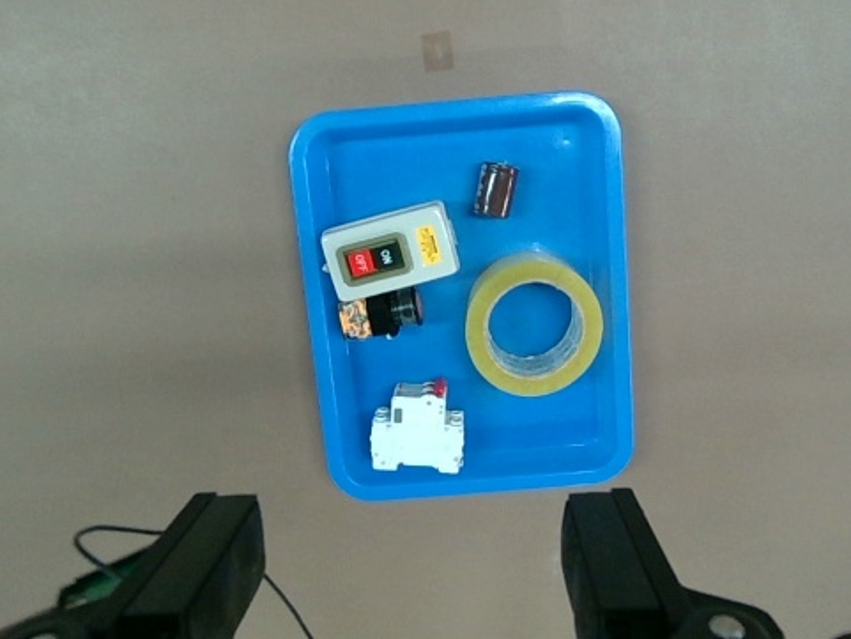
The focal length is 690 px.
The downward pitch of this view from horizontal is 75°.
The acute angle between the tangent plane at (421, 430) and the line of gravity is 87°.
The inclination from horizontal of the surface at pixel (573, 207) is 1°.
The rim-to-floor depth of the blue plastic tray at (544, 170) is 1 inch.
